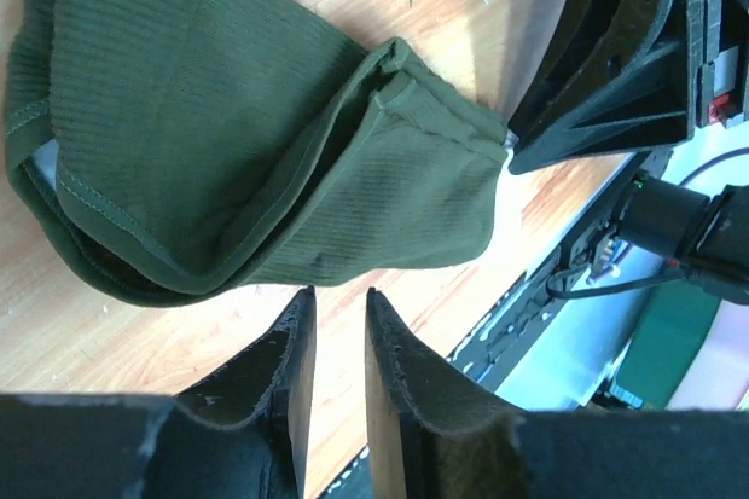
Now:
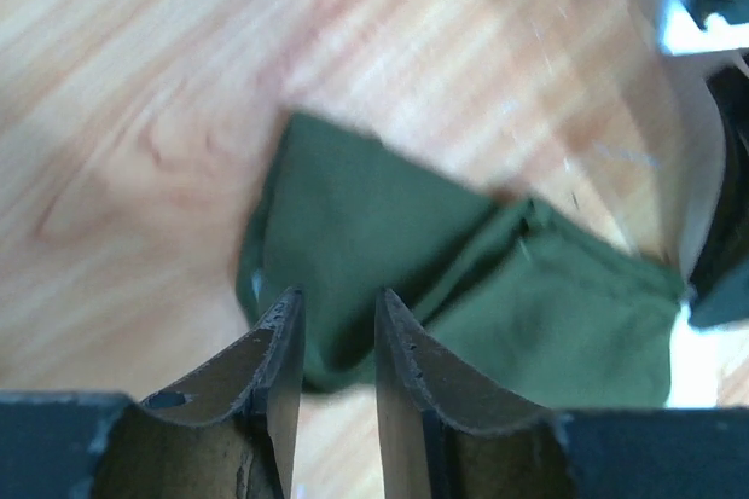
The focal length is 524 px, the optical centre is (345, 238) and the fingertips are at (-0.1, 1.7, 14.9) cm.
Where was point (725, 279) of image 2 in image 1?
[559, 119]
